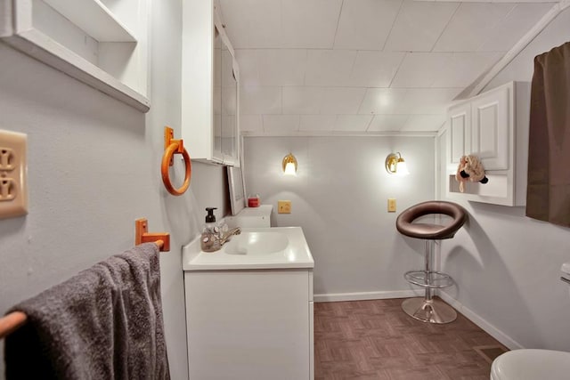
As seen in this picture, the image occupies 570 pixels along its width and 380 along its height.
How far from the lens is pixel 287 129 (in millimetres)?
2432

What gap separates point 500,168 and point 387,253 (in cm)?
124

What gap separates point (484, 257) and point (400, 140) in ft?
4.00

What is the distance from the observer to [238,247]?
5.13 feet

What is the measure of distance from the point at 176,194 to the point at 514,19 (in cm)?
216

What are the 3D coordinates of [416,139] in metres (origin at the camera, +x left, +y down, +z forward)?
(-1.29, -0.50, 2.55)

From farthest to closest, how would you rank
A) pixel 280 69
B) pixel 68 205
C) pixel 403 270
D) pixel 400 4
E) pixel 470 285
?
pixel 403 270
pixel 470 285
pixel 280 69
pixel 400 4
pixel 68 205

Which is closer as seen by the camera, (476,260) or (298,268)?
(298,268)

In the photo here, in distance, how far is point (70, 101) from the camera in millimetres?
534

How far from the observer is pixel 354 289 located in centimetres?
258

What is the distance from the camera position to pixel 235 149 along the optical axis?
171 centimetres

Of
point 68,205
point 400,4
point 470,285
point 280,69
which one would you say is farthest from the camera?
point 470,285

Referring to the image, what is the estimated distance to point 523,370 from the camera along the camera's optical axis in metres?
1.01

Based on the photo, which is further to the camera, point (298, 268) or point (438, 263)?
point (438, 263)

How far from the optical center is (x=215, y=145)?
1.19m

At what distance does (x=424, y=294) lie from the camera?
104 inches

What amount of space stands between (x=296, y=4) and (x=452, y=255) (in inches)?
95.1

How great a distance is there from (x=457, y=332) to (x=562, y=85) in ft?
5.92

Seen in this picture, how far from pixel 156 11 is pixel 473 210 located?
8.20ft

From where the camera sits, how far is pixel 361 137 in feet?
8.26

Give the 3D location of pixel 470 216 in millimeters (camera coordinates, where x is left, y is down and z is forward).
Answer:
(-1568, 226, 2191)

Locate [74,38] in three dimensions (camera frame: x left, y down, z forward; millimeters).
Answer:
(520, -374, 641)
